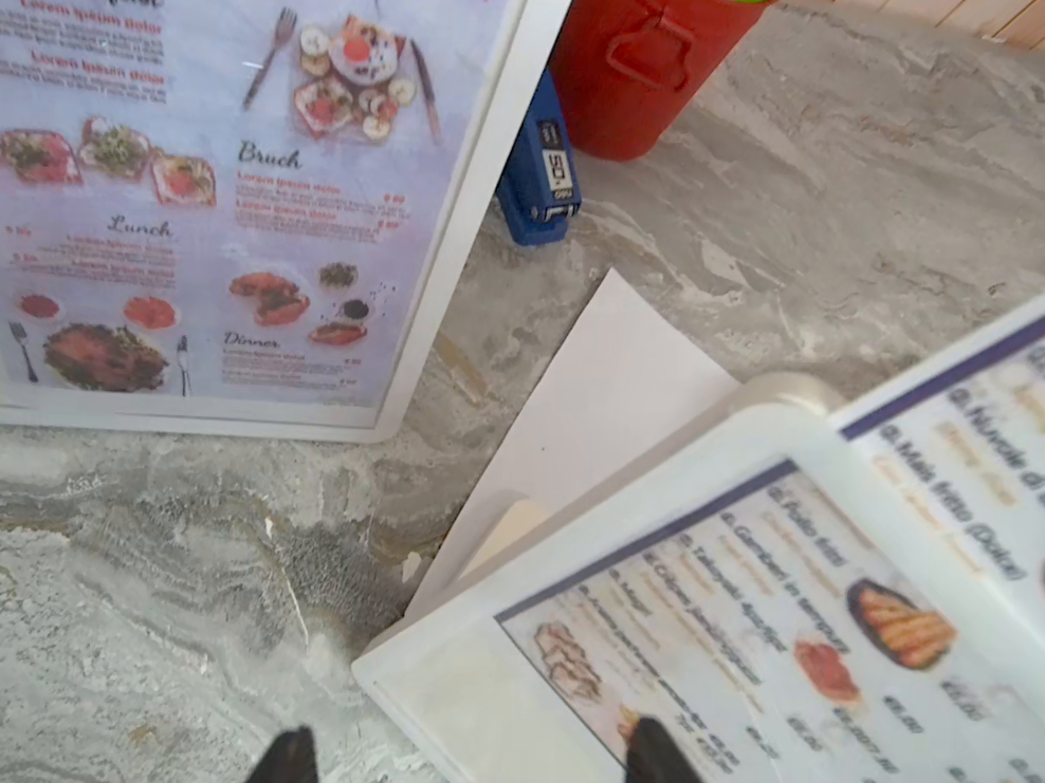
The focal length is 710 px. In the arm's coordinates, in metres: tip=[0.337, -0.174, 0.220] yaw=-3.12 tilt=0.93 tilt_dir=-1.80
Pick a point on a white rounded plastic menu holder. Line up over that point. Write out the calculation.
White rounded plastic menu holder: at (181, 206)
Going straight down, the gripper lands at: (301, 711)
Error right in the picture ≈ -0.058 m
Error up in the picture ≈ 0.125 m
Picture right, in the arm's axes = (cos(yaw), sin(yaw)) = (cos(-3.12), sin(-3.12)) = (-1.000, -0.022)
Picture up, in the arm's axes = (-sin(yaw), cos(yaw)) = (0.022, -1.000)
Move = error right × picture right + error up × picture up = -0.058 × (-1.000, -0.022) + 0.125 × (0.022, -1.000) = (0.061, -0.124) m
Target = tip + move = (0.337, -0.174) + (0.061, -0.124) = (0.398, -0.298) m
Length of the move = √(0.061² + (-0.124)²) = 0.138 m
Lined up before the move (within 0.02 m)? 0.138 ≥ 0.02, so no
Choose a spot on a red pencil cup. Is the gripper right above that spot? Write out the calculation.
Red pencil cup: at (646, 38)
Going straight down, the gripper lands at: (301, 711)
Error right in the picture ≈ 0.127 m
Error up in the picture ≈ 0.274 m
Picture right, in the arm's axes = (cos(yaw), sin(yaw)) = (cos(-3.12), sin(-3.12)) = (-1.000, -0.022)
Picture up, in the arm's axes = (-sin(yaw), cos(yaw)) = (0.022, -1.000)
Move = error right × picture right + error up × picture up = 0.127 × (-1.000, -0.022) + 0.274 × (0.022, -1.000) = (-0.121, -0.277) m
Target = tip + move = (0.337, -0.174) + (-0.121, -0.277) = (0.216, -0.451) m
Length of the move = √((-0.121)² + (-0.277)²) = 0.302 m
Lined up (within 0.02 m)? 0.302 ≥ 0.02, so no
